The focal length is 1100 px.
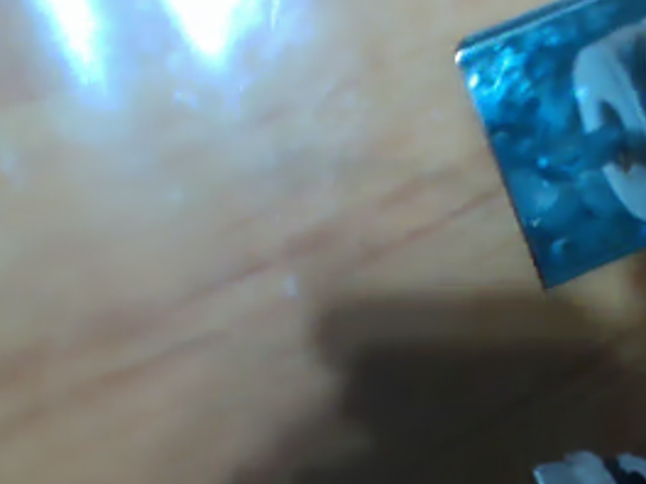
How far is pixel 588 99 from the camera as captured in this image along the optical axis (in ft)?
1.352

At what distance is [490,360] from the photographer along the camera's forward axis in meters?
0.425

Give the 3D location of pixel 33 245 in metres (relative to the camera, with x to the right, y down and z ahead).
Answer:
(-0.104, 0.001, 0.410)

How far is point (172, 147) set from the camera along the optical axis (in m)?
0.410

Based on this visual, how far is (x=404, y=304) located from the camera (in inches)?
16.57

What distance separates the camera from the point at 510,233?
0.421m

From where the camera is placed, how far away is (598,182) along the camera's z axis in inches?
16.39

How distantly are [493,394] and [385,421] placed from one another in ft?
0.142

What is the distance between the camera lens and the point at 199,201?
1.353 feet

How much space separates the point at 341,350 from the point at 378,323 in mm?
17

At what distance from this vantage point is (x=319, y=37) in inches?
16.09

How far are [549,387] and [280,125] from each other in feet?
0.477

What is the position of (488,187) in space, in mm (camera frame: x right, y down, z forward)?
(63, -21, 418)

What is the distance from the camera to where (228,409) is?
42.1 cm

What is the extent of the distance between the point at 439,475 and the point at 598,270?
0.101 m

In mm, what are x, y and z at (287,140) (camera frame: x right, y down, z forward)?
(-13, -38, 412)

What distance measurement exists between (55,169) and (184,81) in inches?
2.21

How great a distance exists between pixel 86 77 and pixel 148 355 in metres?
0.104
